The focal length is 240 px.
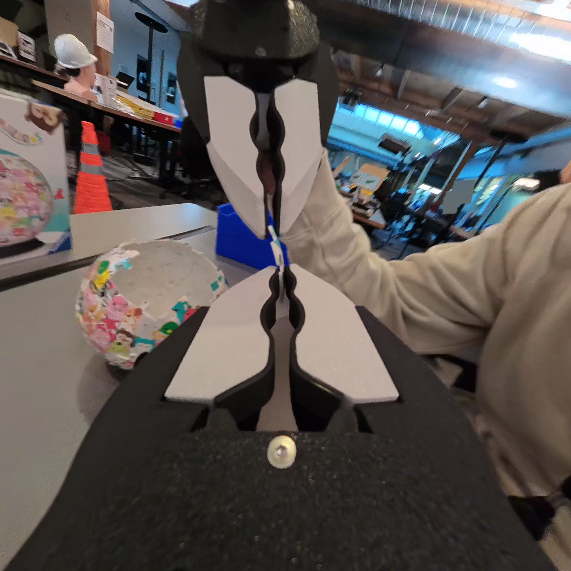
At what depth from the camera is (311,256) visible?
0.284 meters

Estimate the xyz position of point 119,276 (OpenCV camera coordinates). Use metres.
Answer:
(-0.123, -0.007, 0.178)

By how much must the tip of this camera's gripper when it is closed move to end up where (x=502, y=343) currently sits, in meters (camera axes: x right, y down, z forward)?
(0.276, 0.083, 0.160)

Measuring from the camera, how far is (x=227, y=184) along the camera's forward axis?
12.4 centimetres

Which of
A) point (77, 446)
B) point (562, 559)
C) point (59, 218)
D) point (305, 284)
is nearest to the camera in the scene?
point (305, 284)

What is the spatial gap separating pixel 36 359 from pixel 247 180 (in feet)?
0.860

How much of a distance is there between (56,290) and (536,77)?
4.708 m

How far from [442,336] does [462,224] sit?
5.722 meters

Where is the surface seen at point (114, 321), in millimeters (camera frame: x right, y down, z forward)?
(-124, 26, 173)

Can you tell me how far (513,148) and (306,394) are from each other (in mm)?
7427

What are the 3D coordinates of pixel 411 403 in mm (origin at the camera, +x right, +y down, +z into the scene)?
(32, 30, 62)

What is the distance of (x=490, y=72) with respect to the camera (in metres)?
2.907

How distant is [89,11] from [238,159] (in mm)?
7833

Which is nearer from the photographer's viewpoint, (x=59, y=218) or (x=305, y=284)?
(x=305, y=284)

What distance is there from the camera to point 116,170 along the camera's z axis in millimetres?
3247

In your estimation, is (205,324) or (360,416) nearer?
(360,416)

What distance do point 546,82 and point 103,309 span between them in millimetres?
4727

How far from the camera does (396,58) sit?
10.426 feet

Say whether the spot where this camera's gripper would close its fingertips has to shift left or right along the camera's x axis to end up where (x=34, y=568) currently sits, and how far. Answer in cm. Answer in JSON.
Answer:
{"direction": "left", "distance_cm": 3.9}

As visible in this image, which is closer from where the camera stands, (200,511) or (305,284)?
(200,511)

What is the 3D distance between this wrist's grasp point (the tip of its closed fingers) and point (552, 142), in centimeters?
670.0

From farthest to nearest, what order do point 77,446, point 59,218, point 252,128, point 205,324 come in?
point 59,218 → point 77,446 → point 252,128 → point 205,324

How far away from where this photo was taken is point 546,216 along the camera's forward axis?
27.3cm

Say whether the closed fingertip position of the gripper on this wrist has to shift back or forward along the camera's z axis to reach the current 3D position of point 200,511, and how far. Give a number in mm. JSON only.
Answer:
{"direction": "back", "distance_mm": 102}

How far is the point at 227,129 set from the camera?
125 mm

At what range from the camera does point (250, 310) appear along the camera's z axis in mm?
93

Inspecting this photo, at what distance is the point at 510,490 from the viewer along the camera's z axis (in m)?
0.278
